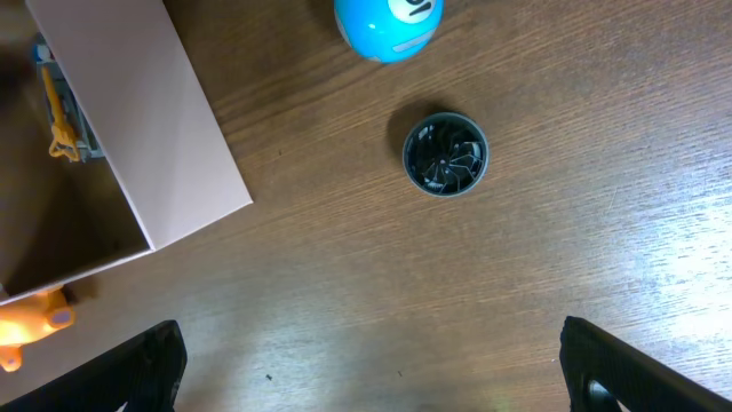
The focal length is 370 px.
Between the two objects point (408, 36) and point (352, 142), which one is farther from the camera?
point (352, 142)

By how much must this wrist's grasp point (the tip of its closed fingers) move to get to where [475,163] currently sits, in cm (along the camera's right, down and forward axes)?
(7.0, -6.0, 13.4)

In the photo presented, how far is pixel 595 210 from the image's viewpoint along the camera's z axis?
23.9cm

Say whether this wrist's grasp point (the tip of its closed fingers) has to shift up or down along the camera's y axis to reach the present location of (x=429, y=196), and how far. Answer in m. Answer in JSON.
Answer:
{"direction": "up", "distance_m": 0.041}

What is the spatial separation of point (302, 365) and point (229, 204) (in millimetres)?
170

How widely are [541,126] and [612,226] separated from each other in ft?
0.263

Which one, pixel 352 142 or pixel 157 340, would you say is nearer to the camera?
pixel 157 340

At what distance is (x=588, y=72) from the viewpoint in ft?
0.716

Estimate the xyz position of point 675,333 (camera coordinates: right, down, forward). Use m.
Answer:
(0.211, 0.087, 0.247)

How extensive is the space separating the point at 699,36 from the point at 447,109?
0.450 ft

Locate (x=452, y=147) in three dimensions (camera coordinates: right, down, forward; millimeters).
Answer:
(55, -35, 228)

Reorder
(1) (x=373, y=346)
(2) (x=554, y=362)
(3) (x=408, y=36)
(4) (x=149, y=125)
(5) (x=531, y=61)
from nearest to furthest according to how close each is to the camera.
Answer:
(3) (x=408, y=36) → (5) (x=531, y=61) → (4) (x=149, y=125) → (2) (x=554, y=362) → (1) (x=373, y=346)

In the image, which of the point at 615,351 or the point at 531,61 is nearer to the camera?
the point at 615,351

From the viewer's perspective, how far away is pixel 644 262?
0.240 meters

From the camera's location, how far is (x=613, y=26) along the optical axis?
8.20 inches

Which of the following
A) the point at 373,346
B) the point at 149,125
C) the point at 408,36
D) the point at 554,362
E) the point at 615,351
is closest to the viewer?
the point at 615,351

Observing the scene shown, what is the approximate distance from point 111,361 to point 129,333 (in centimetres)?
41.3

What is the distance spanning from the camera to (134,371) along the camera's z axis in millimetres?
77

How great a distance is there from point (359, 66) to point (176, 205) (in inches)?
6.09

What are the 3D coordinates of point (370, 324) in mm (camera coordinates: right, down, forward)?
(6, 102, 314)

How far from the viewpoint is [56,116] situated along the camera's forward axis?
0.276m

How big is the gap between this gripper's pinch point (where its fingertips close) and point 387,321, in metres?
0.223

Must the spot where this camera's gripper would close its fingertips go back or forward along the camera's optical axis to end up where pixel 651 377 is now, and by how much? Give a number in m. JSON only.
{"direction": "back", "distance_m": 0.031}

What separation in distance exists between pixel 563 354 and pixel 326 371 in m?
0.289

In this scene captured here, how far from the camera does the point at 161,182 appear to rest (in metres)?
0.240

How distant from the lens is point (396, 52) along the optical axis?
0.205 m

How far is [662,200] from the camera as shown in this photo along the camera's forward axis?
0.227 meters
